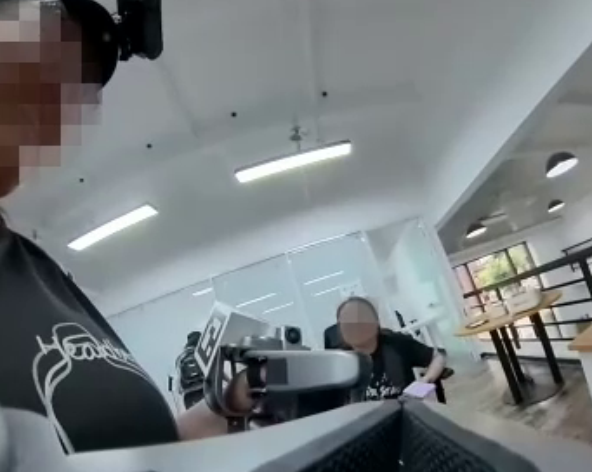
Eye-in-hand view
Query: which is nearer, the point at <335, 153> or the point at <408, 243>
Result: The point at <335, 153>.
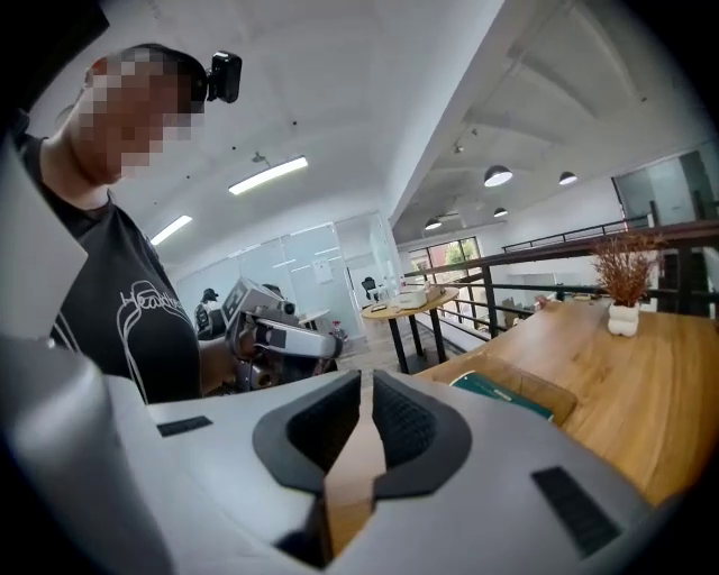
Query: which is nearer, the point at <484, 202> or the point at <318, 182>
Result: The point at <318, 182>.
